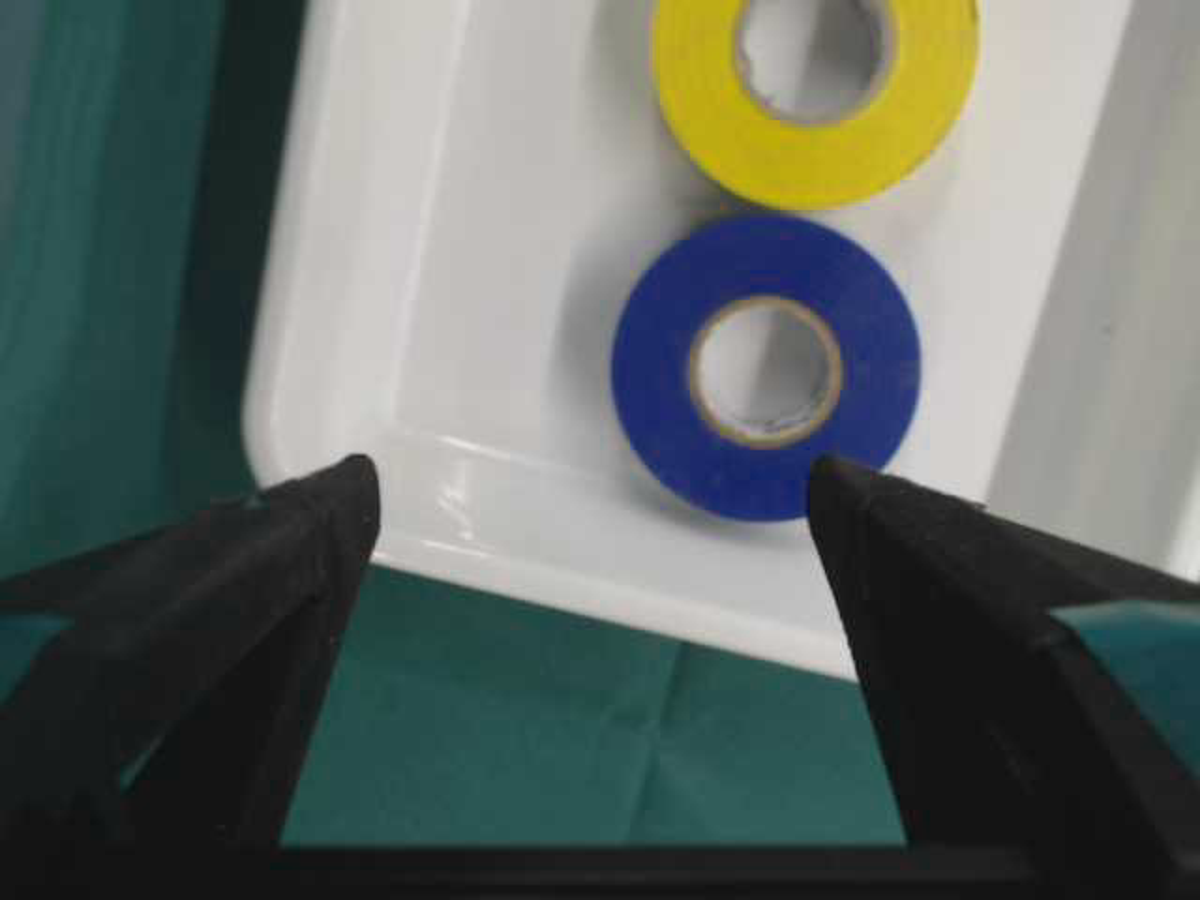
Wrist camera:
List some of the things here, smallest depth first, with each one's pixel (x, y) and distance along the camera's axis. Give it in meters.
yellow tape roll: [930, 55], 0.268 m
blue tape roll: [829, 278], 0.281 m
white plastic tray: [475, 195], 0.302 m

